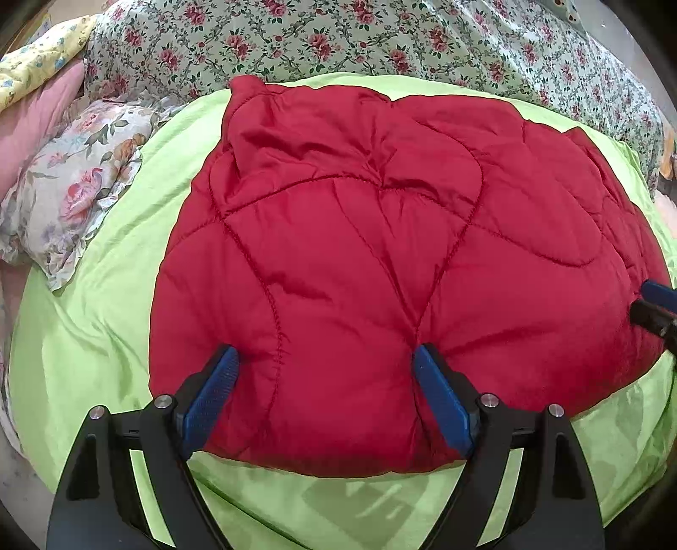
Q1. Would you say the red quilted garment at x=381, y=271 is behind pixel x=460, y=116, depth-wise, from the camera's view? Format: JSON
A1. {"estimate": false}

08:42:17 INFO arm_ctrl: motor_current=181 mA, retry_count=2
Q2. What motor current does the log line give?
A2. The log line gives a motor current of 181 mA.

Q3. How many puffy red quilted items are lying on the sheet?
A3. There is one red quilted item on the sheet.

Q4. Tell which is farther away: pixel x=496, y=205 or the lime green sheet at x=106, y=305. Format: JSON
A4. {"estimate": "lime green sheet at x=106, y=305"}

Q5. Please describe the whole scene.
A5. A puffy red quilted item, folded into a bundle, lies on a light green sheet. Behind it is fabric with a small floral print, and more floral, pink and yellow fabrics are piled at the left. Black gripper fingers with blue pads reach in from the bottom and the right edge.

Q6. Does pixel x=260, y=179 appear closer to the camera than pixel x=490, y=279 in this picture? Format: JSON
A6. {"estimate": false}

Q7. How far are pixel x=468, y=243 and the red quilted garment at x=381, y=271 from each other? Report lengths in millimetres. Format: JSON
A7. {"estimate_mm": 50}

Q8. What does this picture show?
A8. It shows black grippers with blue pads around a folded red quilted item on a light green sheet, with floral fabrics around it.

